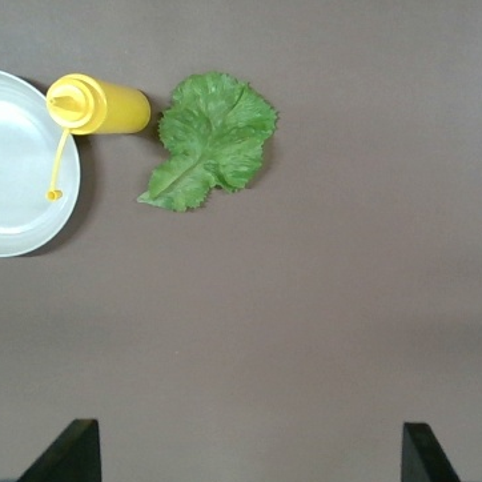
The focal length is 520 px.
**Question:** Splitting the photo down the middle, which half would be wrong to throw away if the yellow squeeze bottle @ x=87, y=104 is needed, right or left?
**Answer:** Left

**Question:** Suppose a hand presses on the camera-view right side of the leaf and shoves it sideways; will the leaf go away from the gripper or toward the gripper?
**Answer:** Away from the gripper

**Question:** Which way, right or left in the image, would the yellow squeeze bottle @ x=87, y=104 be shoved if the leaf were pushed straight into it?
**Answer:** Left

